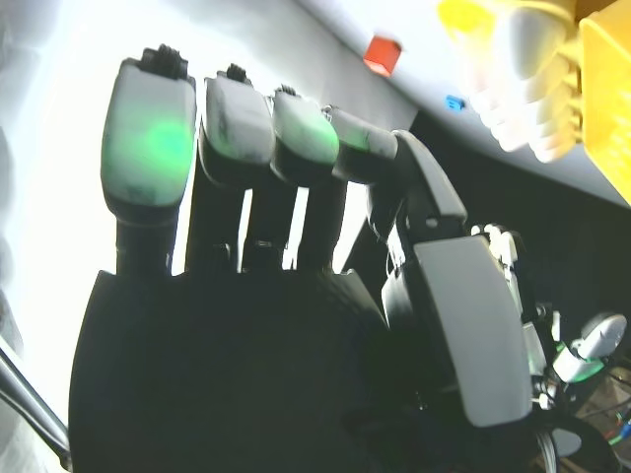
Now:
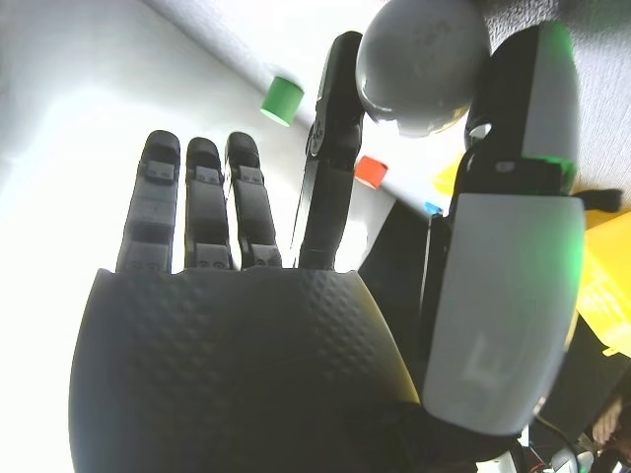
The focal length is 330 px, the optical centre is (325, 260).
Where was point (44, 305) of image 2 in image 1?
[91, 214]
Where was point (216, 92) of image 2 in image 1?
out of view
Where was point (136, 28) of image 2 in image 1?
out of view
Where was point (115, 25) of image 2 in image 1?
out of view
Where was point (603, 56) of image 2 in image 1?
out of view
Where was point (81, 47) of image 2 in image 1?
out of view
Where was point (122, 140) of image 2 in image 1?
[140, 41]
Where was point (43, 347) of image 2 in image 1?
[95, 254]
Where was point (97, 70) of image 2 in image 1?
out of view
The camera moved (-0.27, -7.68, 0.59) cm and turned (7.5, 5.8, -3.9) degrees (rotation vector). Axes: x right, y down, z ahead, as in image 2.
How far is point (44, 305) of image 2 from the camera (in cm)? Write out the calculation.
Match in image 1: (91, 214)
Lens distortion: too large to triangulate
Depth by eye ≈ 35.6 cm
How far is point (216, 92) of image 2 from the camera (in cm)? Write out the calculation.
Match in image 1: out of view, so can't triangulate
Depth by eye ≈ 39.4 cm
